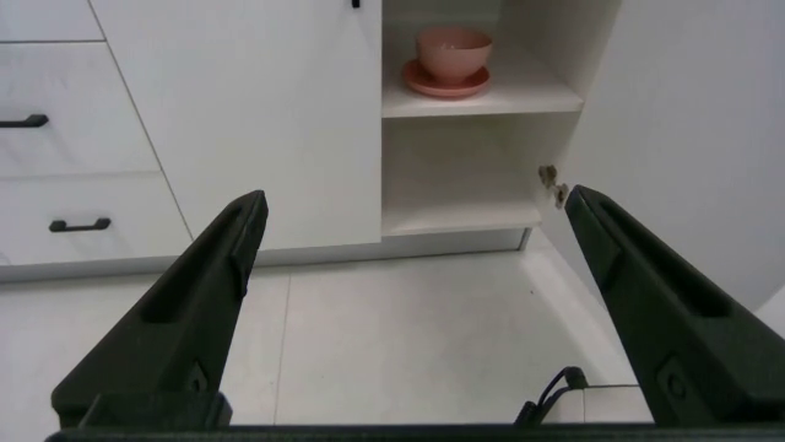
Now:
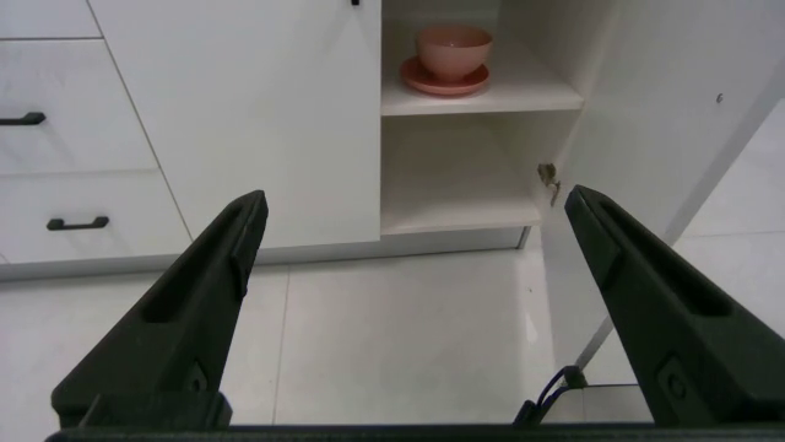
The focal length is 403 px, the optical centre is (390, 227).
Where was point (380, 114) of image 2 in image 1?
[381, 116]
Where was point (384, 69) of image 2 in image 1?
[385, 71]
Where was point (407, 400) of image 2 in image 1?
[408, 402]
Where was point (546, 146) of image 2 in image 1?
[546, 148]
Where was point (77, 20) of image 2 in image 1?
[79, 22]
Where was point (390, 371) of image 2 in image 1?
[391, 372]
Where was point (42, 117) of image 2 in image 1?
[44, 119]
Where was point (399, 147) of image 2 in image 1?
[400, 149]
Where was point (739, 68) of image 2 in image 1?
[738, 69]
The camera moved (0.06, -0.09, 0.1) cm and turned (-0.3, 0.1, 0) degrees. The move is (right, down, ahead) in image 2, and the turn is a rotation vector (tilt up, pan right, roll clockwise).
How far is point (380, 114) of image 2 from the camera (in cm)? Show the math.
Match in image 1: (381, 116)
Lens distortion: small
Corrected for the turn = (381, 116) rotated by (0.3, -0.1, 0) degrees = (380, 114)
Shift in x = 380 - 380 = 0 px, too small to triangulate
Estimated depth ≈ 69.8 cm
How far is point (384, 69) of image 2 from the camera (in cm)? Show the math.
Match in image 1: (385, 71)
Lens distortion: small
Corrected for the turn = (385, 71) rotated by (0.3, -0.1, 0) degrees = (384, 69)
Shift in x = 384 - 384 = 0 px, too small to triangulate
Estimated depth ≈ 80.7 cm
